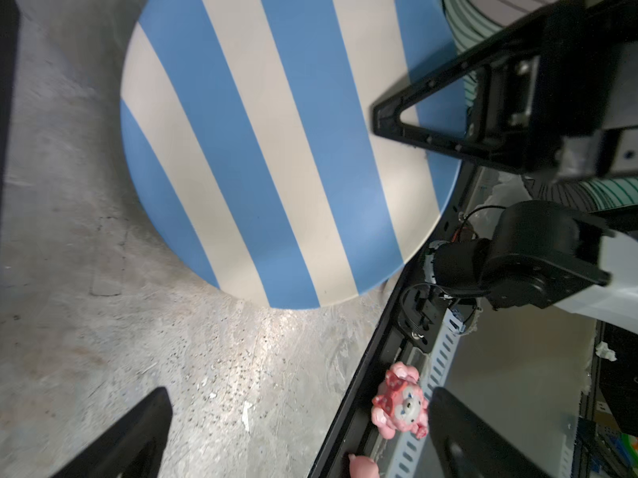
Point (243, 193) has a depth from the camera of 168 millimetres.
distance from point (323, 463) to point (176, 413) is roughly 146 millimetres
Point (323, 463) sits deeper in the scene than point (503, 124), by 112 millimetres.
Out of point (176, 413) and point (234, 165), the one further from the camera is point (176, 413).
Going straight from point (243, 193) to point (503, 124) covers 143 millimetres.
Along the camera's viewing axis, point (419, 287) is 337 millimetres out.
Straight-line distance, point (1, 146) to point (419, 287): 376 millimetres.
Looking through the camera, point (1, 146) is about 143 millimetres away.
